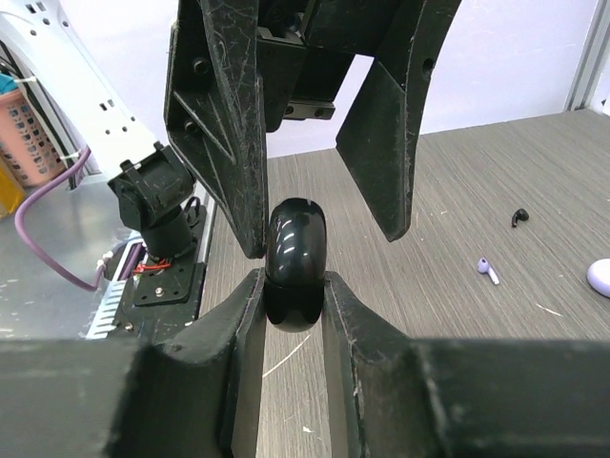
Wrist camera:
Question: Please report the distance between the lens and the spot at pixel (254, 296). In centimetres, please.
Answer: 11.3cm

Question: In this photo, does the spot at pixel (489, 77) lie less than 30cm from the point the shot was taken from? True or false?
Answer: False

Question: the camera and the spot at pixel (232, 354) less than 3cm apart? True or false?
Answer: False

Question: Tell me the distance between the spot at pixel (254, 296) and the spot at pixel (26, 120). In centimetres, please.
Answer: 78.9cm

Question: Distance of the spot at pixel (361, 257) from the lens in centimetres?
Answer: 47.5cm

